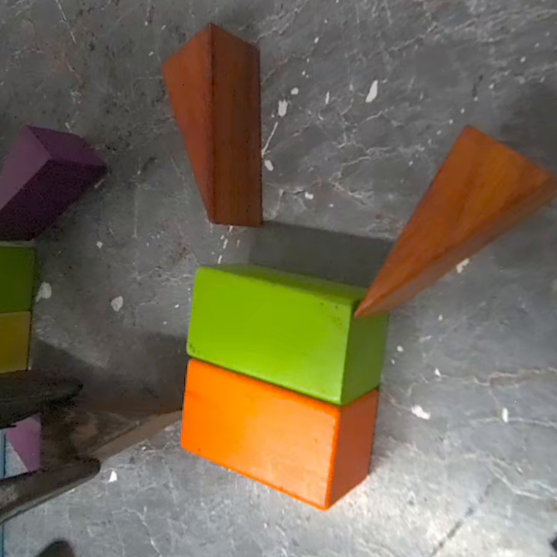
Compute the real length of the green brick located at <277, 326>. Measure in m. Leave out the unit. 0.07
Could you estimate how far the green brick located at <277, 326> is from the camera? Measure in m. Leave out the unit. 0.18
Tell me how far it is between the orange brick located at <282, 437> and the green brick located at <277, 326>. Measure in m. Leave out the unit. 0.03
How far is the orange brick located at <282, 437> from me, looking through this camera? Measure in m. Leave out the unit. 0.18
